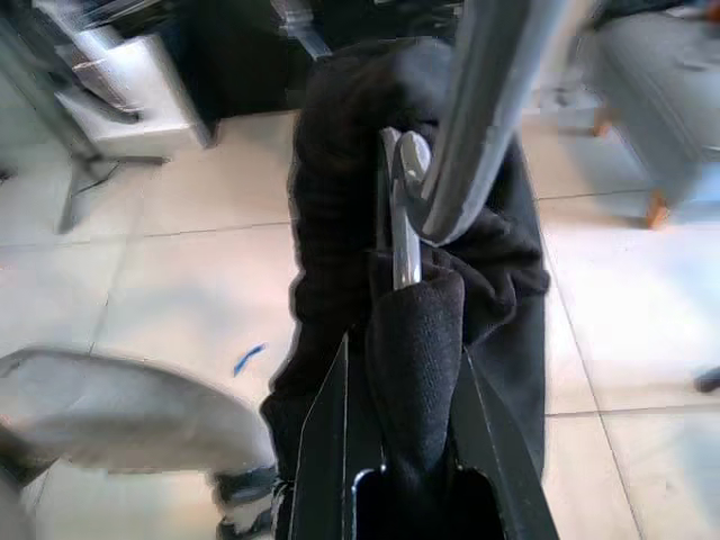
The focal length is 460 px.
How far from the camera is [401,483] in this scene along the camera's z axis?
6.5cm

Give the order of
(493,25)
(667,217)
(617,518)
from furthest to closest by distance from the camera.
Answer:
(667,217) > (617,518) > (493,25)

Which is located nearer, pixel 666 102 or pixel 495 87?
pixel 495 87

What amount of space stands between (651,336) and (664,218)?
308 millimetres

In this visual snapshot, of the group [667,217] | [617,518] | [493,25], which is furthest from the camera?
[667,217]

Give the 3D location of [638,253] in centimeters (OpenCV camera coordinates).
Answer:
(62.7, -1.8, 102.2)

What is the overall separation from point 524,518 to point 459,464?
0.011 metres

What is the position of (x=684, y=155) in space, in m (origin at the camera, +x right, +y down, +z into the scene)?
(0.638, -0.207, 0.893)

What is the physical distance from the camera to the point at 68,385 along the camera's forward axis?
0.319 m

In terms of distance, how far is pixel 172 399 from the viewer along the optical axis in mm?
367

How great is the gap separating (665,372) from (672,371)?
1.3 centimetres

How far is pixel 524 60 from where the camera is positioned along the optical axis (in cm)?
7.0

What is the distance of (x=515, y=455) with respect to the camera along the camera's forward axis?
6.6 centimetres

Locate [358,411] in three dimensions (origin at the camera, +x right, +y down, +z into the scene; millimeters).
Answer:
(0, 23, 72)

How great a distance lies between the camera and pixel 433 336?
74 mm

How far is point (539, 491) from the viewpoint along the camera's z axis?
73 millimetres

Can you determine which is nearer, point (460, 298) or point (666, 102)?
point (460, 298)

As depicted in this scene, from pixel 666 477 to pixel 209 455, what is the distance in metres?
0.785

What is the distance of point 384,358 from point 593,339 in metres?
0.987

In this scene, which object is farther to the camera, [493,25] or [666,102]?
[666,102]

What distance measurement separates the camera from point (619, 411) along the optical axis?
0.850 m

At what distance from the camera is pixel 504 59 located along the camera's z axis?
6.7 centimetres
